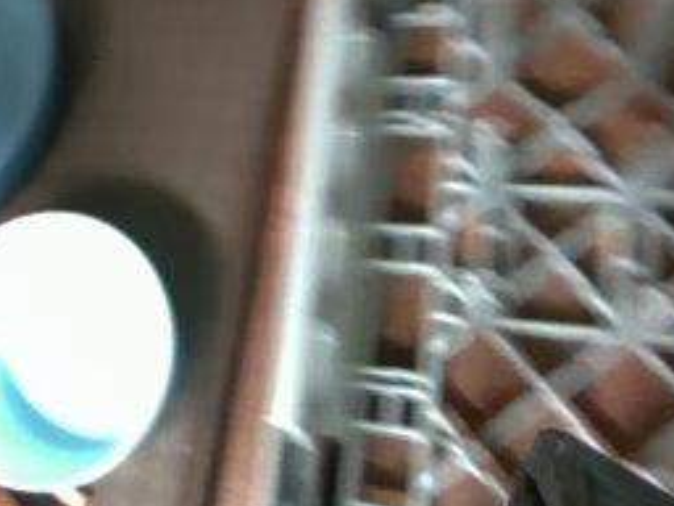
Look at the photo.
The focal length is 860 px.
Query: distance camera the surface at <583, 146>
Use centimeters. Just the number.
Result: 36.8
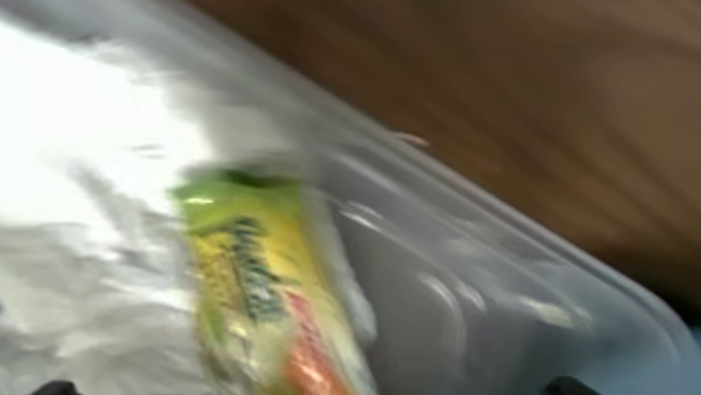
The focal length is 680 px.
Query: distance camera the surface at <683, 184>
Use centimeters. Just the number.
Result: 31.8
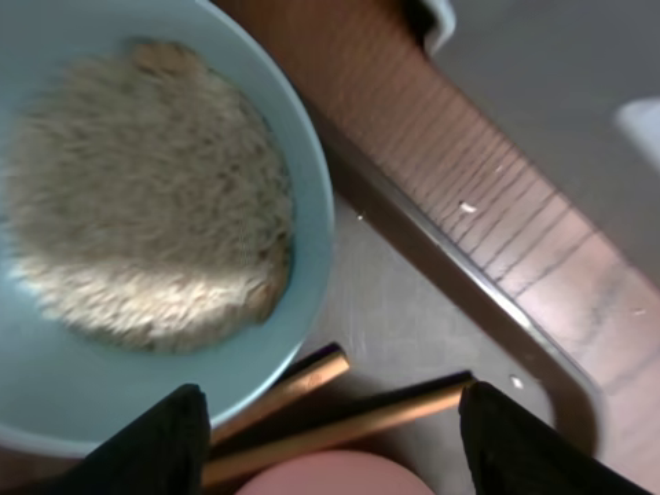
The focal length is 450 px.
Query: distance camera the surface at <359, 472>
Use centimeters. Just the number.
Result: 15.8
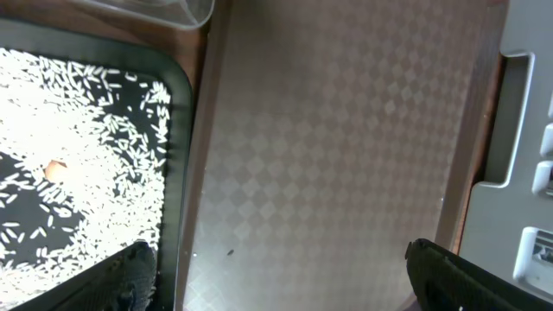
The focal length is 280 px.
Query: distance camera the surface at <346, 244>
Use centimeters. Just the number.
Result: 27.0
